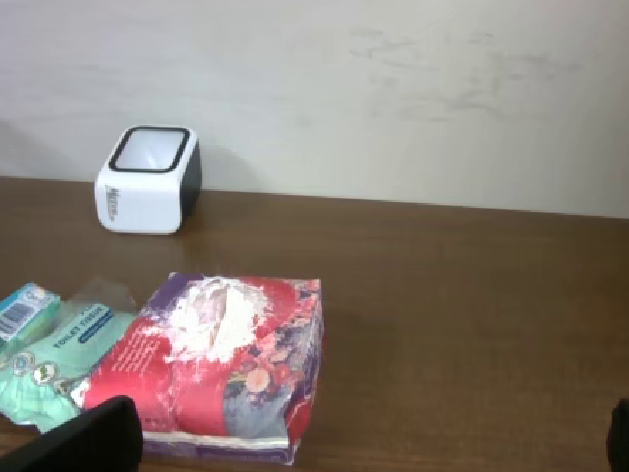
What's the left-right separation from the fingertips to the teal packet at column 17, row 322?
Something like 23.1 cm left.
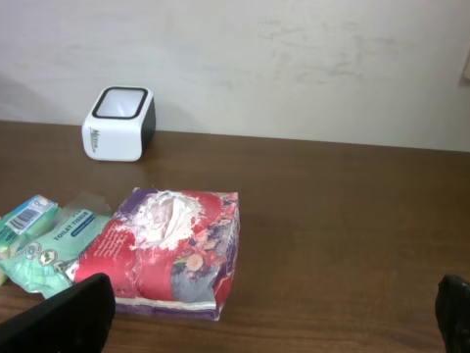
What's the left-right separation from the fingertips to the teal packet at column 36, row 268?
Something like 19.3 cm left.
